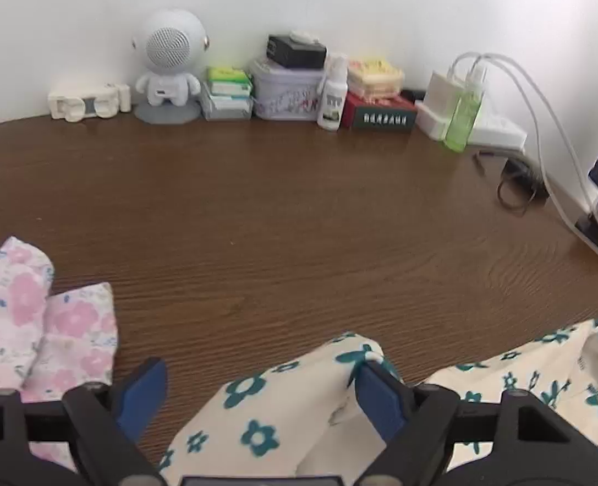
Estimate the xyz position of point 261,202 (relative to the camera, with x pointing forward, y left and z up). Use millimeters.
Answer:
(360, 33, 36)

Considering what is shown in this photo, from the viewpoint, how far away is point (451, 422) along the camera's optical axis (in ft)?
0.271

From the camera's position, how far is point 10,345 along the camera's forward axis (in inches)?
6.84

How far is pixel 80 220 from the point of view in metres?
0.300

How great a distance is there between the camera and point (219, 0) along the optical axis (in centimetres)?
43.7

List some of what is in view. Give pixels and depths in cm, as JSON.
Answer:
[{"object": "brown table", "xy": [262, 211], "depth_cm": 35.0}]

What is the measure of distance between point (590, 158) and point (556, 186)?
0.598 metres

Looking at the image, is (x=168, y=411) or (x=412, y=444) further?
(x=168, y=411)

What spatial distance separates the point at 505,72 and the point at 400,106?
324 millimetres

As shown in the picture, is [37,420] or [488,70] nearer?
[37,420]

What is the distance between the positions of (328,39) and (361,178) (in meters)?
0.239

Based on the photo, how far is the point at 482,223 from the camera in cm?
41.0

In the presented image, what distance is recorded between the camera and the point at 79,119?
424 millimetres

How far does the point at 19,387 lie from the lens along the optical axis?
6.25 inches

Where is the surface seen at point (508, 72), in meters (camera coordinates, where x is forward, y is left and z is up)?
(0.664, -0.409, 0.331)

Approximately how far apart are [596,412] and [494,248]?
19.9 centimetres

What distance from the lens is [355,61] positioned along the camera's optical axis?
555 millimetres

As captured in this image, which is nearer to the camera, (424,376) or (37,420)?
(37,420)
